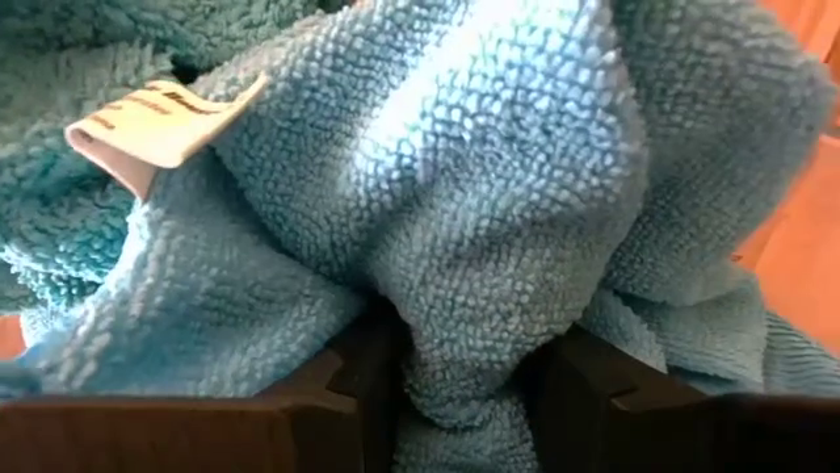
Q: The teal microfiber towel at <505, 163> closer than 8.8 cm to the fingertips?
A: Yep
